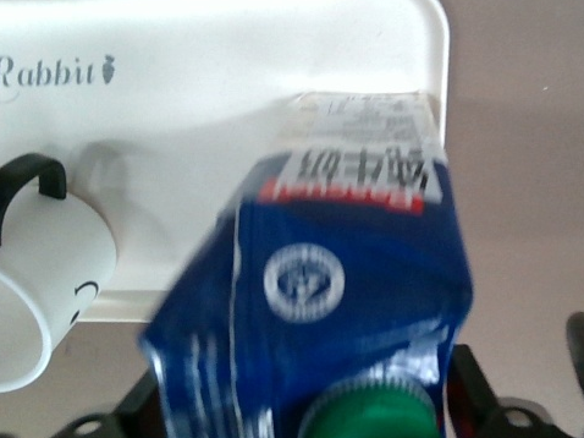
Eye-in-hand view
How far would the fingers have to move in a straight line to touch the cup seen at (x=37, y=256)? [inches]
7.4

Quick sanity check: is the tray seen at (x=156, y=89) closer than 3 in to the end effector tips? (Y/N)
N

